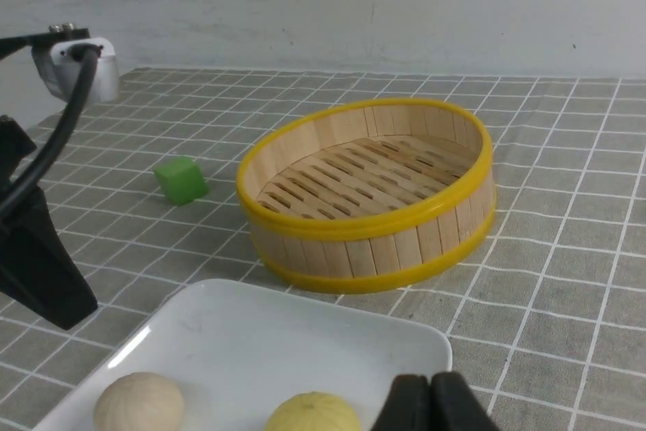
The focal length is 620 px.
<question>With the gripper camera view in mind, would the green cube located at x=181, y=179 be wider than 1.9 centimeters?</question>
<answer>yes</answer>
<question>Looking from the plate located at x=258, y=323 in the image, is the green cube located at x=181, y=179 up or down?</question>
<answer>up</answer>
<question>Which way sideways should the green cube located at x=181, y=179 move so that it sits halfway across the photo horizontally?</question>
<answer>right</answer>
